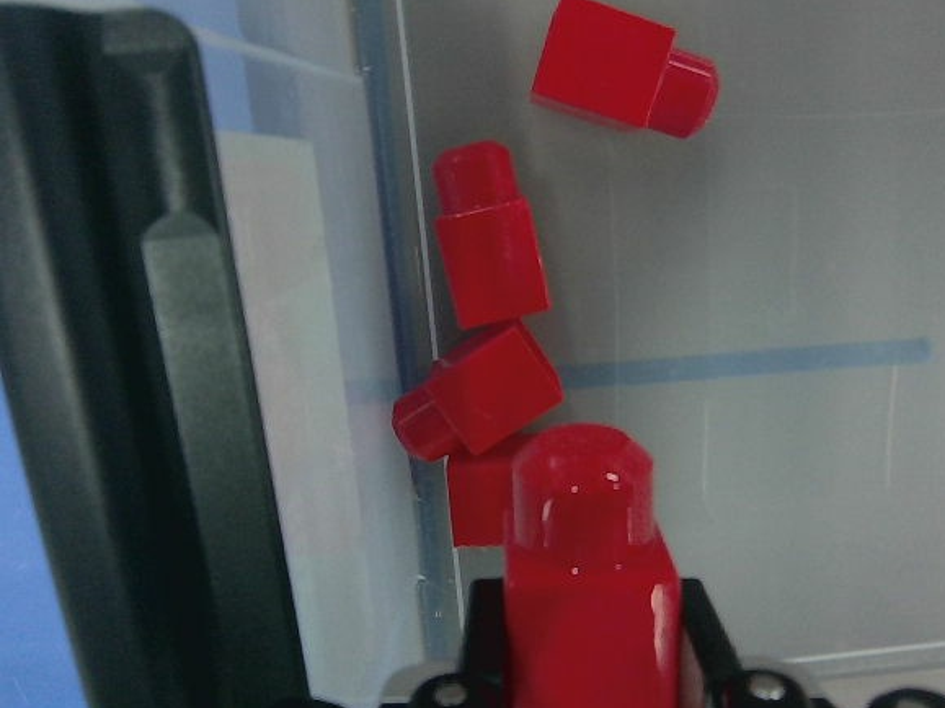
To aim the TCP right at the red block at column 580, row 596, is that up or down in the image?
=> Up.
